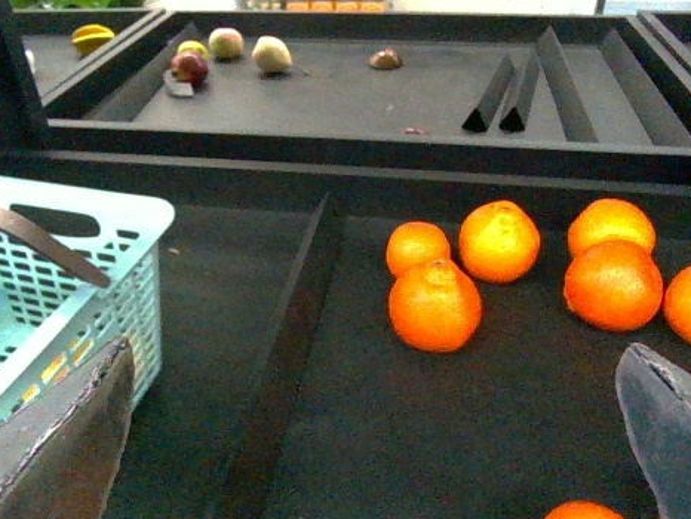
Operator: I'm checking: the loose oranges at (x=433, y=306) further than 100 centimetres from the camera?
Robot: No
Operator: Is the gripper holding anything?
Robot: No, its jaws are open and nothing is held between them.
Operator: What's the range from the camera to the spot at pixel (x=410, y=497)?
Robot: 51.9 centimetres
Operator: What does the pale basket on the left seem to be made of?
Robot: It seems to be made of plastic.
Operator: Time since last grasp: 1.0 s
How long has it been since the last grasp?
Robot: 1.0 s
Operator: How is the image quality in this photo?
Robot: Grainy, with strong colours
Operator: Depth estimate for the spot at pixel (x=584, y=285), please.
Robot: 63.4 centimetres
